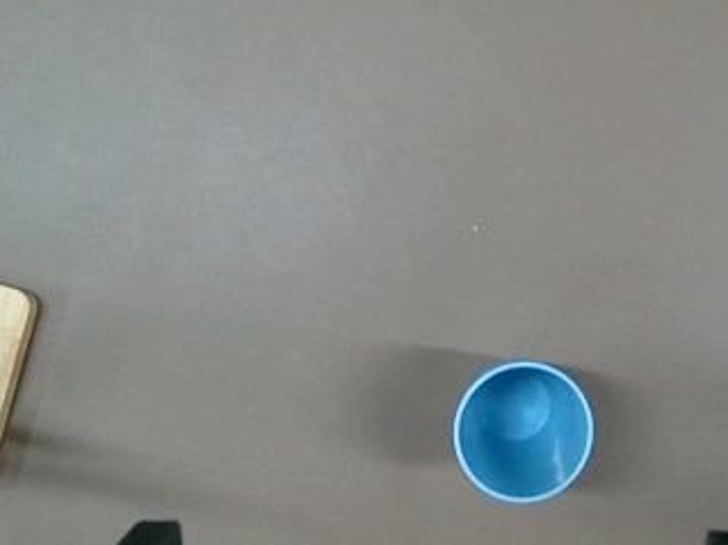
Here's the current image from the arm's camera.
please estimate depth for the point at 156,151
[centimeters] Roughly is fine.

63 cm

Camera distance of the cup in centimeters? Roughly is fine. It may not be in the frame, in which case answer can't see it.

59 cm

